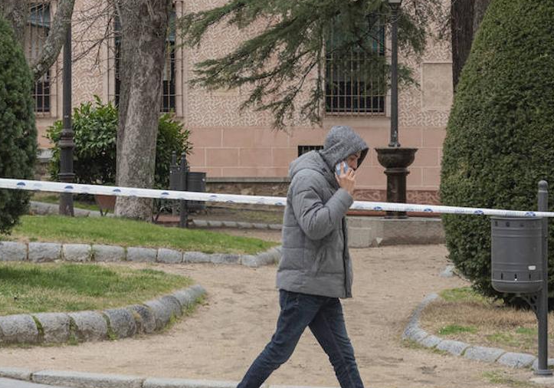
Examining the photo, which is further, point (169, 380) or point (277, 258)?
point (277, 258)

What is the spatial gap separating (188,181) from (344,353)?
13.0m

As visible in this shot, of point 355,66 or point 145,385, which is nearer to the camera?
point 145,385

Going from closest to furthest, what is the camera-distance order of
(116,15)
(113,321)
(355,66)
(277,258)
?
(113,321), (277,258), (116,15), (355,66)

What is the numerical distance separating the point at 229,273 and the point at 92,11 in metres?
13.5

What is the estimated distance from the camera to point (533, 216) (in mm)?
7935

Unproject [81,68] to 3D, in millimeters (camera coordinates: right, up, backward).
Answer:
(-4681, 2999, -27361)

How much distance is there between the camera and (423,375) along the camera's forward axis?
8227 millimetres

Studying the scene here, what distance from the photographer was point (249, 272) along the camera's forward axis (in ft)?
47.5

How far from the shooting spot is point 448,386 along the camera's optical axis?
777 centimetres

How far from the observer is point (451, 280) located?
14.2m

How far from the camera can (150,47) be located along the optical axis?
1838 cm

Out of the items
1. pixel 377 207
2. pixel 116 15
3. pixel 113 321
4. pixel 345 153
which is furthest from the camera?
pixel 116 15

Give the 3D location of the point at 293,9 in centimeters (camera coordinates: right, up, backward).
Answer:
(30, 339, -2106)

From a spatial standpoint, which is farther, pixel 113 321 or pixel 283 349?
pixel 113 321

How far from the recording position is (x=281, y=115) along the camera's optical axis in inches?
907

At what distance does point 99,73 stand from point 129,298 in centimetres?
1652

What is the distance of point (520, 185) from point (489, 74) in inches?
40.6

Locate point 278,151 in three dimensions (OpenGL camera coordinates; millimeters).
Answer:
(36, 1005, -27143)

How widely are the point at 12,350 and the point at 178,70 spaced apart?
19.4 metres

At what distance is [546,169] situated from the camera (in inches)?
369

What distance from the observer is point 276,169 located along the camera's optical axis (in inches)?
1066

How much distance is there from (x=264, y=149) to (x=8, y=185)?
19166mm
